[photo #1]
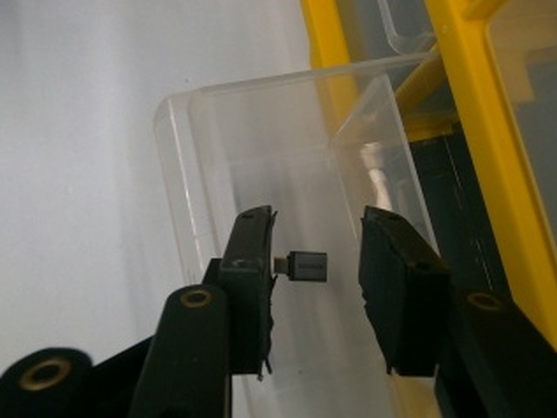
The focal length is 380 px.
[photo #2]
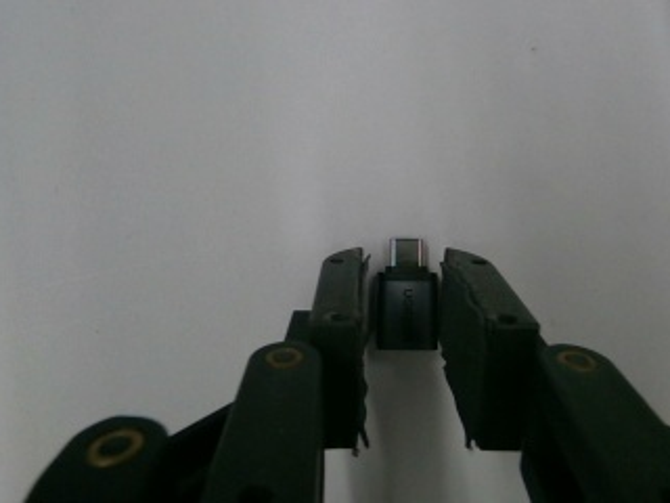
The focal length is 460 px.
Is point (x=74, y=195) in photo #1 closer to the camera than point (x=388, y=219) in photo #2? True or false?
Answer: false
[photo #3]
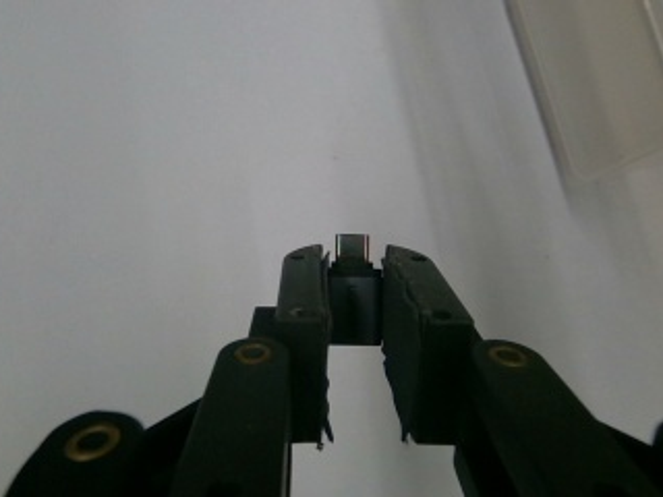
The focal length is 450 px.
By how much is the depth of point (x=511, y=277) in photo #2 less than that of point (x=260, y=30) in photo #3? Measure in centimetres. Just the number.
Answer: 9.8
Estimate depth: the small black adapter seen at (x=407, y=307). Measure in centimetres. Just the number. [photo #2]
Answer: 9.0
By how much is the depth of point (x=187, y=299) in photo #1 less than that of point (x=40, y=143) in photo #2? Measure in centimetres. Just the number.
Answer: 5.2
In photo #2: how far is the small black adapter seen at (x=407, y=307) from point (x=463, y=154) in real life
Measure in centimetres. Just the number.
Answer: 4.7
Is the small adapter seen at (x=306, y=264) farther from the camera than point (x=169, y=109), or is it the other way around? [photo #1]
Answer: small adapter seen at (x=306, y=264)
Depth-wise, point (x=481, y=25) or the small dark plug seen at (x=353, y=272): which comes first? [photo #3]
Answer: small dark plug seen at (x=353, y=272)
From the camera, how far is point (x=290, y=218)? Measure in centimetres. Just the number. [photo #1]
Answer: 22.2
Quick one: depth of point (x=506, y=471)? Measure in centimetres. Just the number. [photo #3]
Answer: 6.1
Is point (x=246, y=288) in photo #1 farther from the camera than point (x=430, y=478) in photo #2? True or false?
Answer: false
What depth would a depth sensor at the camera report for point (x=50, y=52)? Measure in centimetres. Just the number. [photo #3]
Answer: 19.9
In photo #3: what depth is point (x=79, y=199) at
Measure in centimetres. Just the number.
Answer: 19.0
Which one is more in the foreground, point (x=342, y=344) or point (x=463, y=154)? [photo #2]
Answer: point (x=342, y=344)
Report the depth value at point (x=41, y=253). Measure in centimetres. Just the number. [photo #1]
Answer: 20.0
